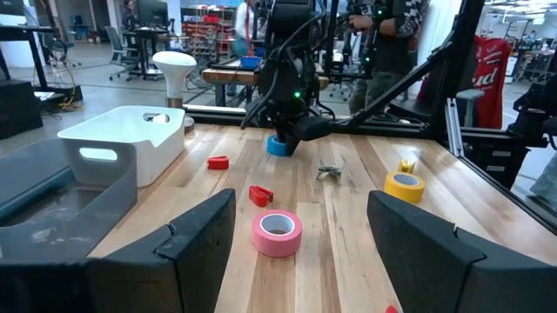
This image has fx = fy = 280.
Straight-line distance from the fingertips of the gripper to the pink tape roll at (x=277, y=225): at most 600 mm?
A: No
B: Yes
B
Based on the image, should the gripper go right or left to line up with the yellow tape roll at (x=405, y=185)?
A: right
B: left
A
